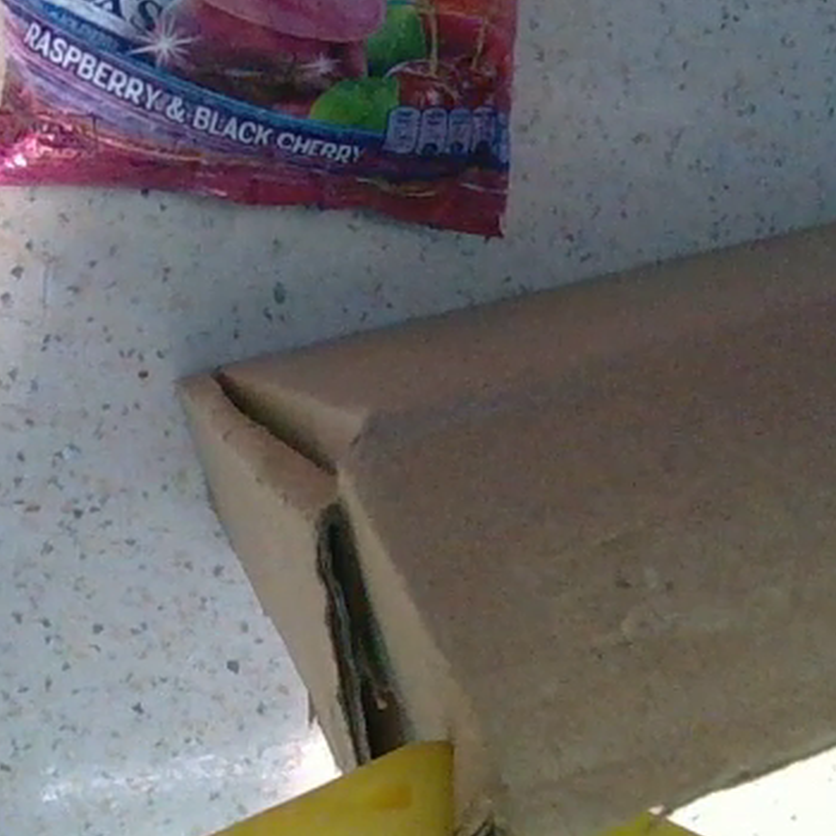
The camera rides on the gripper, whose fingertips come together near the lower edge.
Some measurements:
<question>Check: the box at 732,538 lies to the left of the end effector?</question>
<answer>no</answer>
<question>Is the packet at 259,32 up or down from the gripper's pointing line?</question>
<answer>up</answer>
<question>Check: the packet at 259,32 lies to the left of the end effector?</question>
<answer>yes</answer>
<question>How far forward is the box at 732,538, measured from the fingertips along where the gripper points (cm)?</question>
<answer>about 1.5 centimeters</answer>
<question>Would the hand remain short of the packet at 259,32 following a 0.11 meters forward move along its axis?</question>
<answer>yes</answer>
